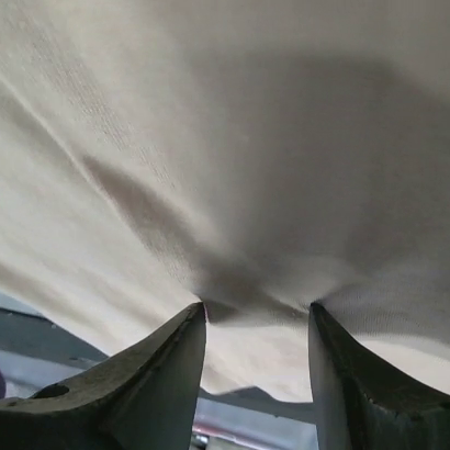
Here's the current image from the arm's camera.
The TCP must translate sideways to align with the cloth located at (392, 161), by 0.033 metres to the right.
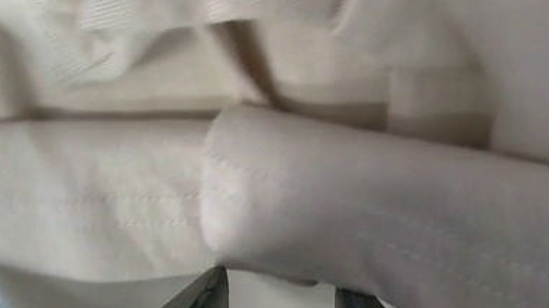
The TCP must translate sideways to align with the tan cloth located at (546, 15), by 0.043 metres to the right.
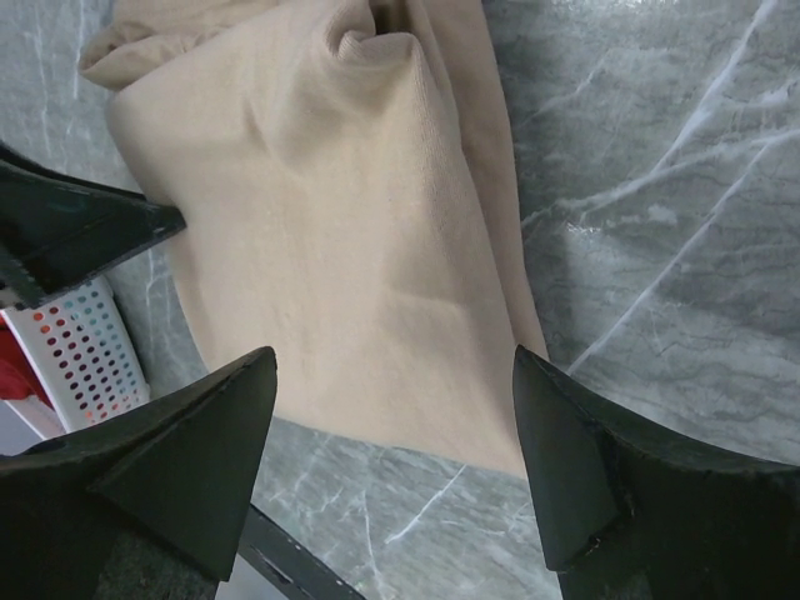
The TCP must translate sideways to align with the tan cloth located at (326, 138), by 0.024 metres to the left.
